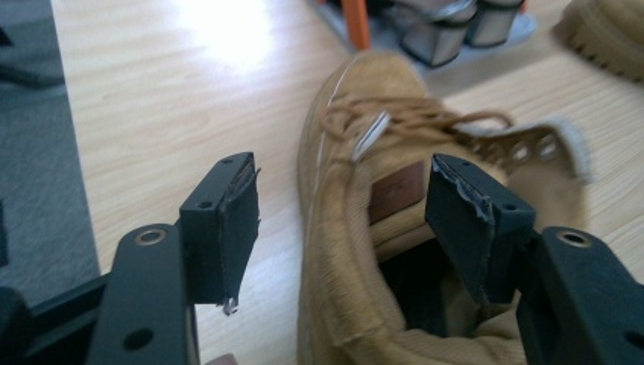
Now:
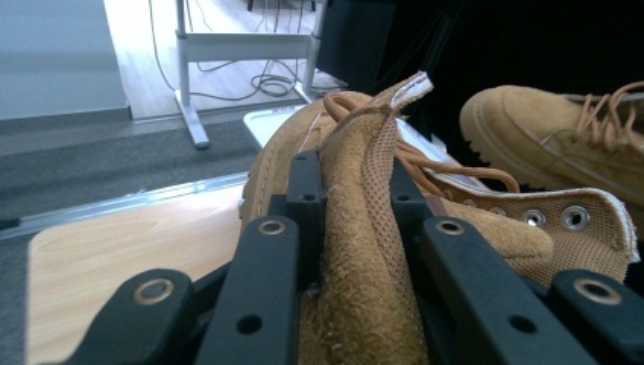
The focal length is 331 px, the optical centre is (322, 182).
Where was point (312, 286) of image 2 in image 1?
moved
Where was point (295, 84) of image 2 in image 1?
out of view
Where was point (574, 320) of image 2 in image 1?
on the gripper
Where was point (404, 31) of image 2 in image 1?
out of view
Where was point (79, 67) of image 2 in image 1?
out of view
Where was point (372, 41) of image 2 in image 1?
out of view
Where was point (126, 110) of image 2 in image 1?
out of view
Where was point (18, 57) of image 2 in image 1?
out of view
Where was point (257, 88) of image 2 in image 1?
out of view
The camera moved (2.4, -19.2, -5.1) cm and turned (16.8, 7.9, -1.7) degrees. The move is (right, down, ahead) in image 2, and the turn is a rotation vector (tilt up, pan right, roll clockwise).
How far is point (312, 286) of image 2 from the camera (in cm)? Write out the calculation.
Same point in image 1: it moved, so can't triangulate
Estimated depth ≈ 8.6 cm
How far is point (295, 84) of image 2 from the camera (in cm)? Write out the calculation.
Same point in image 1: out of view, so can't triangulate
Estimated depth ≈ 217.3 cm
